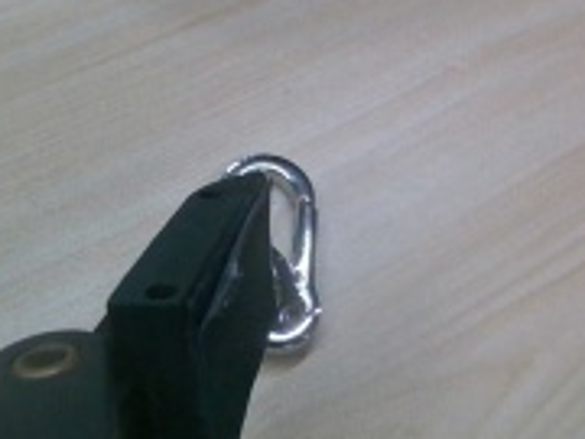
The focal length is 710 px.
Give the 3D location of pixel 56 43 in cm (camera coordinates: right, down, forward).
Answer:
(-5.9, -4.5, 18.7)

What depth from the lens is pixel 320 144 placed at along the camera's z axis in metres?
0.18

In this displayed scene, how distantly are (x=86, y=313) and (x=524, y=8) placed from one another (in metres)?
0.15

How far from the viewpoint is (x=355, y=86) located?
0.19 metres

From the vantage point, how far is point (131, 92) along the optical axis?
0.18 m

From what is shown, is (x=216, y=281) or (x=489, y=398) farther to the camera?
(x=489, y=398)

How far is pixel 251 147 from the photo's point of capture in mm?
181

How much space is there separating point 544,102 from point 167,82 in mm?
105

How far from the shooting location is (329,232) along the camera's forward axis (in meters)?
0.17

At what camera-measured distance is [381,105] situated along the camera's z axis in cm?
18.9

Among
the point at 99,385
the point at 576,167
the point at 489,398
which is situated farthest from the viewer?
the point at 576,167

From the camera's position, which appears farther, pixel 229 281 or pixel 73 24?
pixel 73 24

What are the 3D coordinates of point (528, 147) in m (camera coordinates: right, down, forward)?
(0.065, -0.020, 0.188)

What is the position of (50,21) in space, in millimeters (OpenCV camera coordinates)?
(-62, -52, 189)

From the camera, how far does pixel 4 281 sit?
0.16m

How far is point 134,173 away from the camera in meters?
0.18

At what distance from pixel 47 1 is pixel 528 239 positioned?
0.14 meters

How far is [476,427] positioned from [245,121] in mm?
94

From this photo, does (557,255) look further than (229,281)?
Yes

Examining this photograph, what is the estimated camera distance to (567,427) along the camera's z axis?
0.528ft

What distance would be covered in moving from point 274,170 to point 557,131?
82 millimetres

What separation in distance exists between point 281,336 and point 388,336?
25 mm

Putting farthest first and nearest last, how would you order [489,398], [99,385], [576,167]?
[576,167]
[489,398]
[99,385]
